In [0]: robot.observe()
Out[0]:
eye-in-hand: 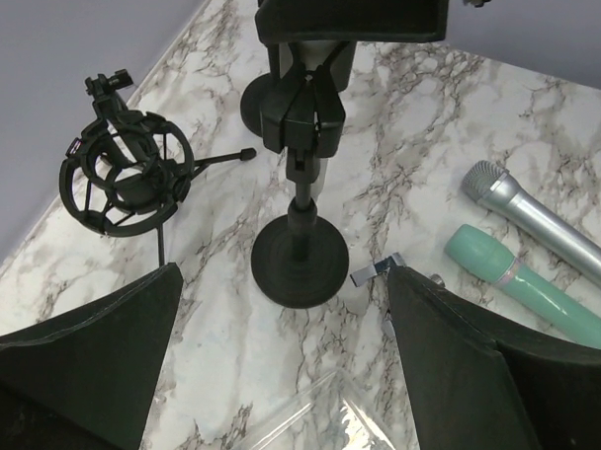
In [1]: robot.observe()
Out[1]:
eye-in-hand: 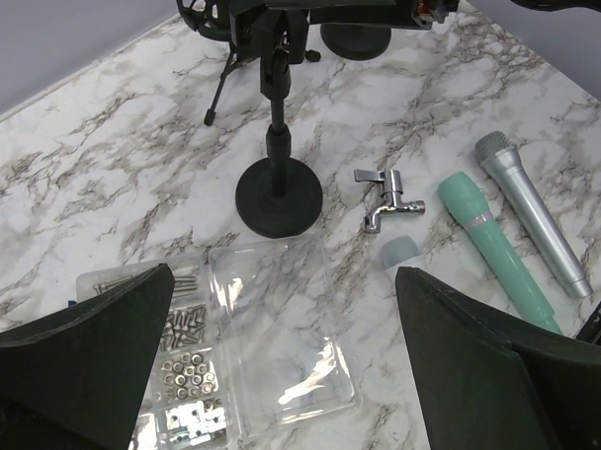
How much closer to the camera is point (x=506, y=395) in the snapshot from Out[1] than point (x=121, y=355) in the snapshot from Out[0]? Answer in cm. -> 3.2
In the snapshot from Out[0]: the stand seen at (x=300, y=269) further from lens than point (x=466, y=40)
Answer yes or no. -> No
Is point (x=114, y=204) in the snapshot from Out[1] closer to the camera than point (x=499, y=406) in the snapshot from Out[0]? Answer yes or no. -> No
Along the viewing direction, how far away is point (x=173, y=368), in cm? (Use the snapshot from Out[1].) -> 41.1
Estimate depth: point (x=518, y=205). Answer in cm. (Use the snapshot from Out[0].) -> 42.8
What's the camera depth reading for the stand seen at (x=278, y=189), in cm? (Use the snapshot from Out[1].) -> 46.4
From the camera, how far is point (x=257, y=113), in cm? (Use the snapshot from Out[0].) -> 51.3
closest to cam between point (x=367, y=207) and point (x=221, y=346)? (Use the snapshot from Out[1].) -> point (x=221, y=346)
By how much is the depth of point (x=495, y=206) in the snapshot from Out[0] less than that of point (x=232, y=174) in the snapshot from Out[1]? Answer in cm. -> 6.7
